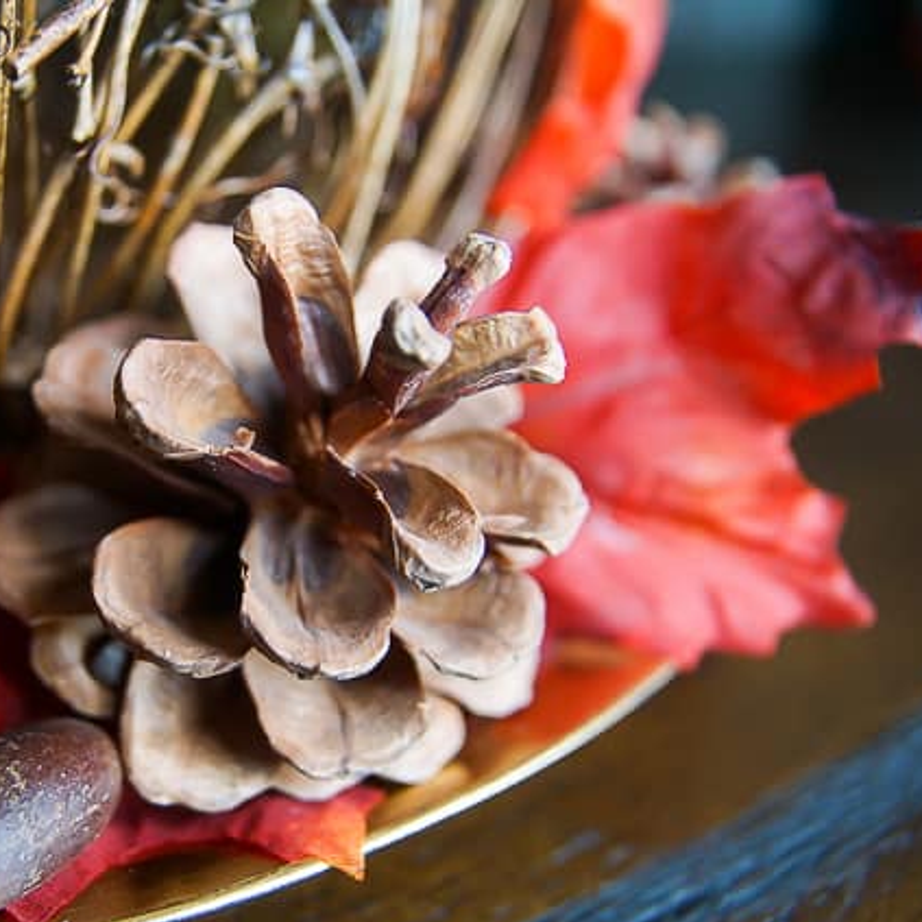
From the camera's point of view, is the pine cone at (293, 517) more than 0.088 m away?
yes
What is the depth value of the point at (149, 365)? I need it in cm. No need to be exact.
18
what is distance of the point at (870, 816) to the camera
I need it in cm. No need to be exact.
22
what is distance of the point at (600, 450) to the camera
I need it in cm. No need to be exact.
22
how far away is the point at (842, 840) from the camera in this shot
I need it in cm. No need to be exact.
22
